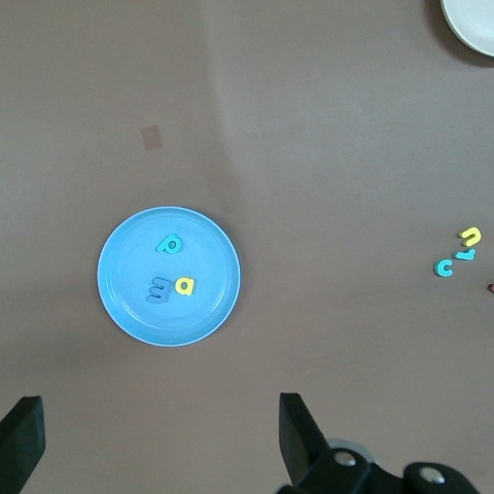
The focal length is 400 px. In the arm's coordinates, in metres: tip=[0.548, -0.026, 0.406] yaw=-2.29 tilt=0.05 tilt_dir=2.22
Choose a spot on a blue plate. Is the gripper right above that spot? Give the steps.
Blue plate: pixel (168, 262)
Spot straight below the gripper: (184, 255)
Gap right in the image ≈ -0.023 m
Gap up in the image ≈ -0.011 m
Image right, in the arm's axes = (cos(yaw), sin(yaw)) = (cos(-2.29), sin(-2.29)) = (-0.659, -0.752)
Image up, in the arm's axes = (-sin(yaw), cos(yaw)) = (0.752, -0.659)
Move = gap right × image right + gap up × image up = -0.023 × (-0.659, -0.752) + (-0.011) × (0.752, -0.659) = (0.007, 0.025) m
Target = tip + move = (0.548, -0.026) + (0.007, 0.025) = (0.555, -0.001) m
Distance to move = √(0.007² + 0.025²) = 0.026 m
Lined up (within 0.02 m)? 0.026 ≥ 0.02, so no
